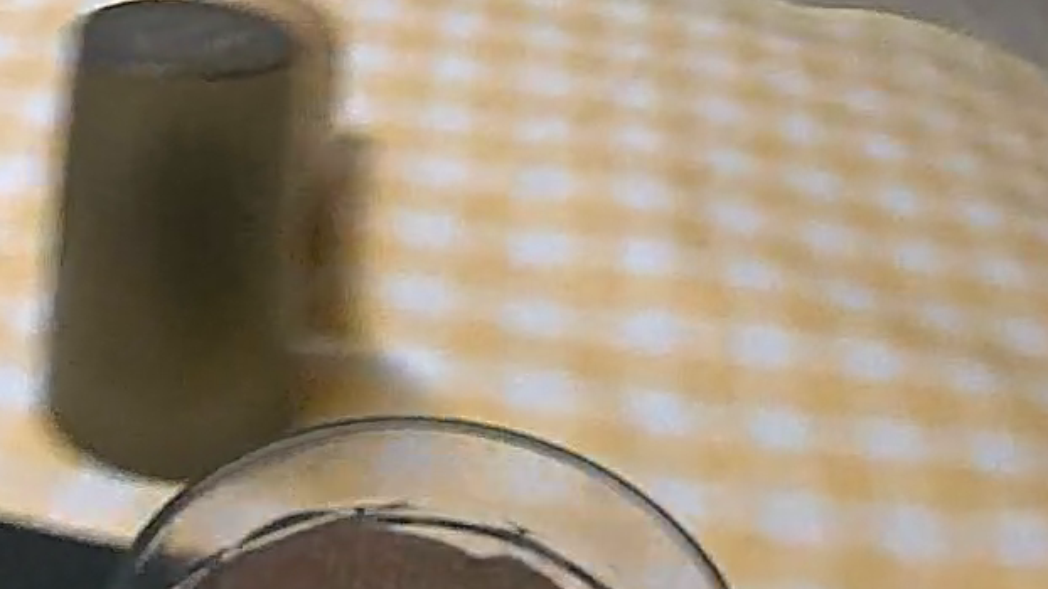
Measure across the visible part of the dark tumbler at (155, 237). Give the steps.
Physical span ≈ 6.2 cm
Opposite edges: (56, 237), (295, 239)
Span in pixels = √((295 - 56)² + (239 - 237)²) = 239 px
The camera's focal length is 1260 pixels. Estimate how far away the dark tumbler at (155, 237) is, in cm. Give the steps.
Distance = focal length · physical span / span in pixels = 1260 · 6.2 / 239 = 32.7 cm
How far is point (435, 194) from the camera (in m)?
0.465
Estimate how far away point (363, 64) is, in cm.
52.7
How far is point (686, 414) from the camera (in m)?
0.390
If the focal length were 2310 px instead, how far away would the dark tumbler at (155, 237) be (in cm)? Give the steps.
Distance = focal length · physical span / span in pixels = 2310 · 6.2 / 239 = 59.9 cm
